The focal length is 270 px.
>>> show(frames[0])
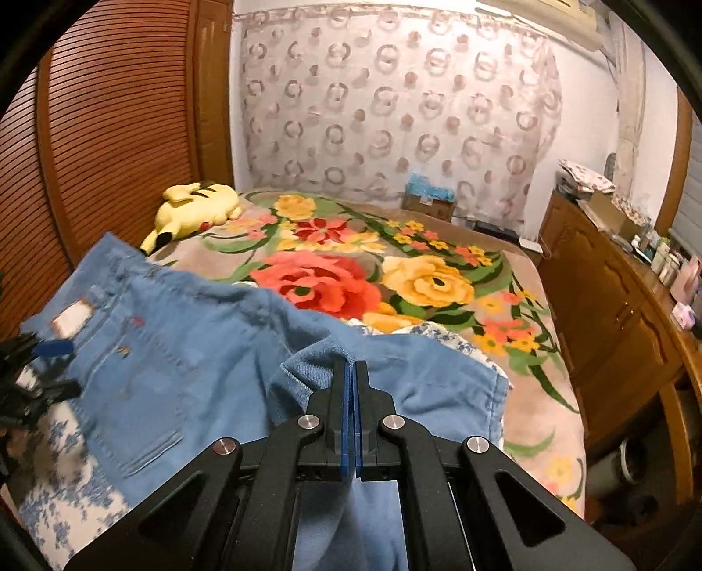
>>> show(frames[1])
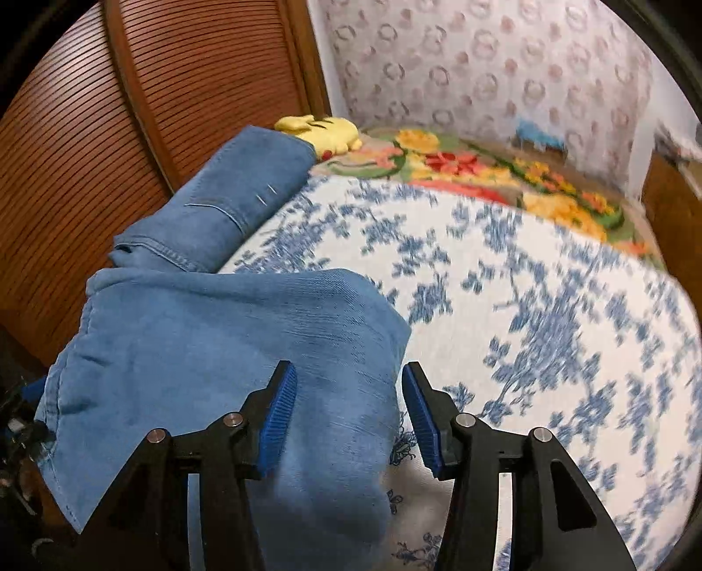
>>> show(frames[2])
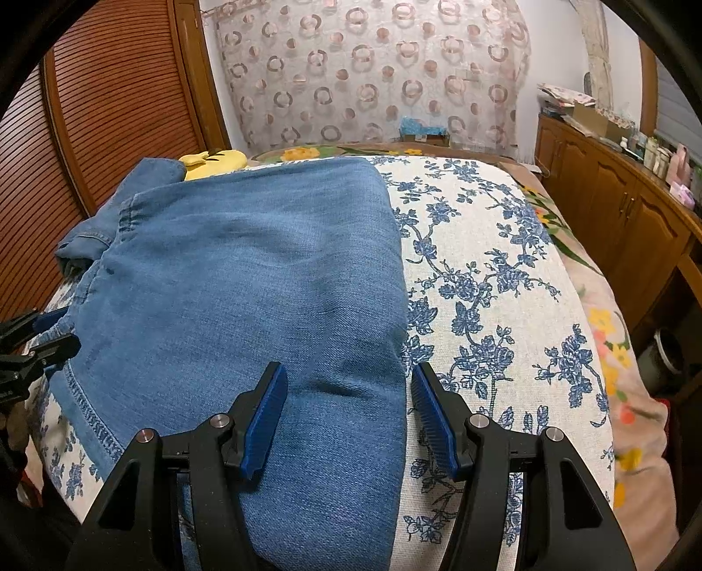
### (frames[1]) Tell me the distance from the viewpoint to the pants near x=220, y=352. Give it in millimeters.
137 mm

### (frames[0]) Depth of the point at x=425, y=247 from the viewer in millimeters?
1026 mm

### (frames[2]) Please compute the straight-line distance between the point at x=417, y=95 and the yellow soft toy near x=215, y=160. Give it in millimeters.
1332 mm

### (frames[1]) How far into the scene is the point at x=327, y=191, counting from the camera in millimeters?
253 mm

